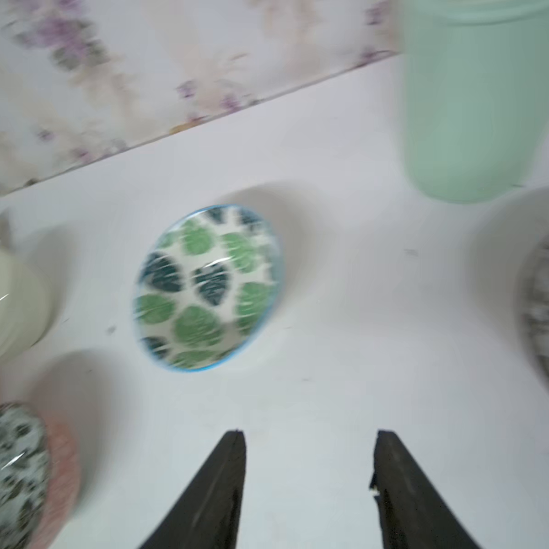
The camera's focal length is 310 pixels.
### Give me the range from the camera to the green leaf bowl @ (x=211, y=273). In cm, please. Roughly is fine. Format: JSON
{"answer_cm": 28}

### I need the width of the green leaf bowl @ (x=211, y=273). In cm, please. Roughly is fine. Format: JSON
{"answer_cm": 11}

